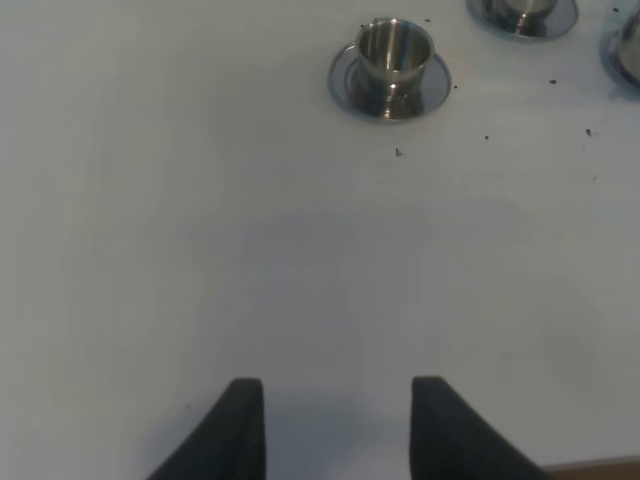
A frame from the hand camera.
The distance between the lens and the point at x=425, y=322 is 0.393 meters.
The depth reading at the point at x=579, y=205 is 0.449 meters.
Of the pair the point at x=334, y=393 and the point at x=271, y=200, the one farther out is the point at x=271, y=200.
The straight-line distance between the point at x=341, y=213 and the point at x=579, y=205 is 0.175 meters.
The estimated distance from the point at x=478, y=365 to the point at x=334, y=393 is 0.091 meters.
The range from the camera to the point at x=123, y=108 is 0.490 meters.
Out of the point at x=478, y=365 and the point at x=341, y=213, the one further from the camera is the point at x=341, y=213.
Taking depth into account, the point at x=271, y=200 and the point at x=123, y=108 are 0.152 meters apart.
